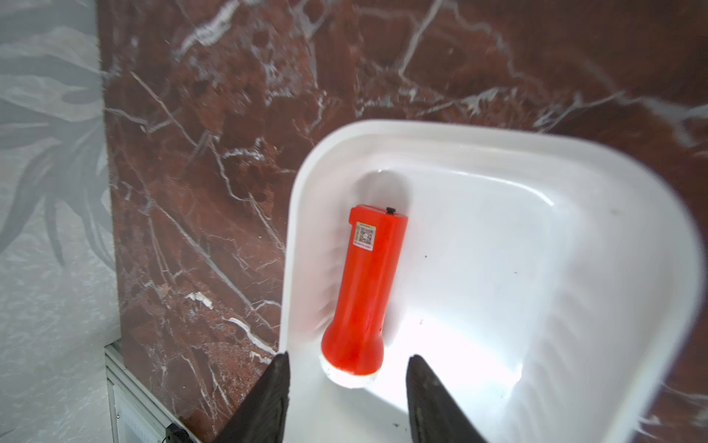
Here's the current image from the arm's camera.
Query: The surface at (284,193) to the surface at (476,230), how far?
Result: 6.3in
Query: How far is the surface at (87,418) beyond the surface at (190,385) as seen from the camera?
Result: 5.4in
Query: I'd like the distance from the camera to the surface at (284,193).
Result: 9.0in
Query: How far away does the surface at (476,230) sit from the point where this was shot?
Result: 6.3in
